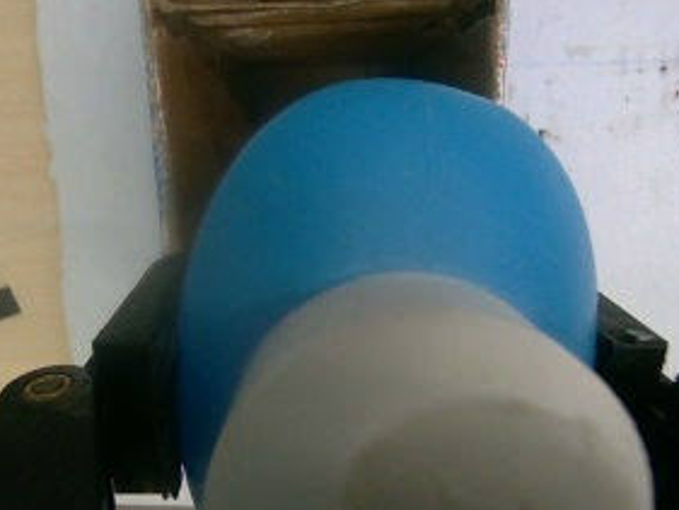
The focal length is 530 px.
**What's the depth of the point at (x=61, y=361) in this frame? Measure in cm.**
about 36.6 centimeters

**the point at (x=271, y=61) vs the point at (x=636, y=213), which is further away**
the point at (x=636, y=213)

**What's the camera's distance to the point at (x=298, y=90)? Measure in cm.**
about 31.2 centimeters

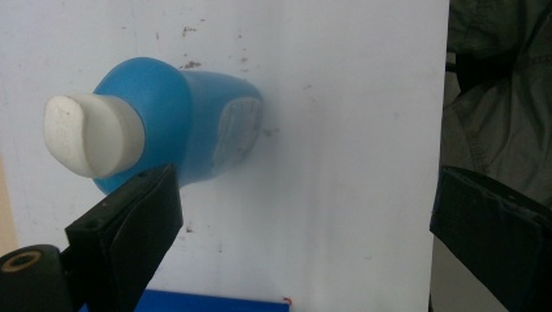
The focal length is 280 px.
**What's the depth of the white cap at (x=91, y=134) in this frame? Measure in cm.**
about 9.8 centimeters

**What's the camera's distance to the point at (x=119, y=174)? Measure in cm.**
about 11.3 centimeters

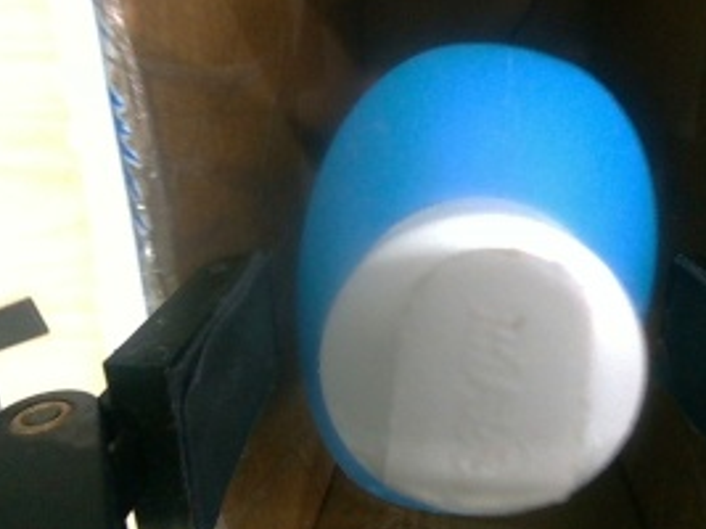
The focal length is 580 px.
**What's the depth of the point at (x=25, y=191) in this frame? Measure in cm.**
about 29.6 centimeters

**What's the camera's distance to the point at (x=30, y=305)? Measure in cm.**
about 31.6 centimeters

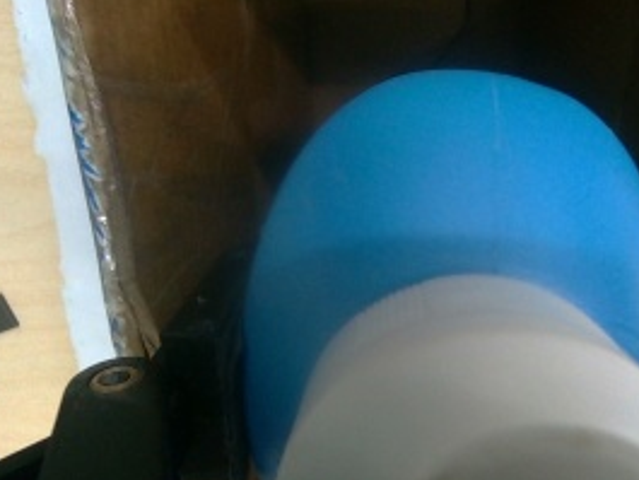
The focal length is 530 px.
**What's the depth of the blue bottle at (x=456, y=230) in this frame? Measure in cm.**
about 7.0 centimeters

**What's the camera's distance to the point at (x=191, y=418)? Measure in cm.**
about 7.7 centimeters

